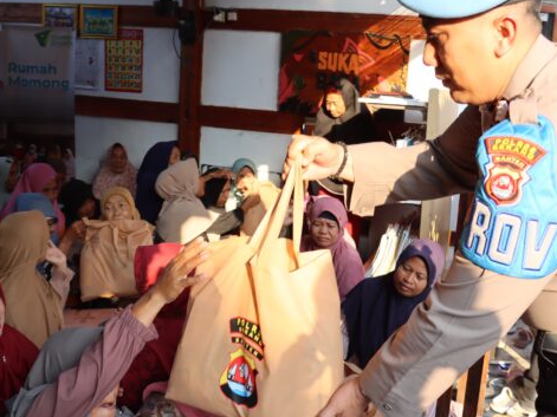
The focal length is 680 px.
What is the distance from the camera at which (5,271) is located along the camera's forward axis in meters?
3.69

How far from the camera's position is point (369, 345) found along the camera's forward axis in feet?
10.7

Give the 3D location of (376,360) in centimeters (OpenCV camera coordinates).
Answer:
(21, 32, 144)

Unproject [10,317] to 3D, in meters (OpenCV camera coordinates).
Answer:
(-1.31, 0.53, 3.35)

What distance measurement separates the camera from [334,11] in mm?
6764

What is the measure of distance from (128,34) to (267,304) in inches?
260

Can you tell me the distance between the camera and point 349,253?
4.21 meters

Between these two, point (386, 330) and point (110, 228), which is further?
point (110, 228)

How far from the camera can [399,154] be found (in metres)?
1.92

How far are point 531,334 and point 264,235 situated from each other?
3416 millimetres

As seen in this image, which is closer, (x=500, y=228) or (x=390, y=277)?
(x=500, y=228)

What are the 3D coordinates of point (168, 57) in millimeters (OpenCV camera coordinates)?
(-1226, -1689, 7607)

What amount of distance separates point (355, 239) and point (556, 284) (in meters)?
4.08

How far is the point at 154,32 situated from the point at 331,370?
257 inches

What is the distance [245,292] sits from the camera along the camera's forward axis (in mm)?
1868

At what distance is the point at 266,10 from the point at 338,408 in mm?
6024

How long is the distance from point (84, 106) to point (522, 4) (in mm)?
7401

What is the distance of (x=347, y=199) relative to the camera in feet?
7.13

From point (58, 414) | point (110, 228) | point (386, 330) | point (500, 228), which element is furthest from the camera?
point (110, 228)

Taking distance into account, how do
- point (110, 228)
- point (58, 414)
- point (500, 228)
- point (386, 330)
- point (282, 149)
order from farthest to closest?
1. point (282, 149)
2. point (110, 228)
3. point (386, 330)
4. point (58, 414)
5. point (500, 228)

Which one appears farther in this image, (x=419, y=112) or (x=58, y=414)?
(x=419, y=112)

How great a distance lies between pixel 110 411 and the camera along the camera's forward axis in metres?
2.31

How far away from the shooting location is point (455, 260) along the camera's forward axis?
1.37 m
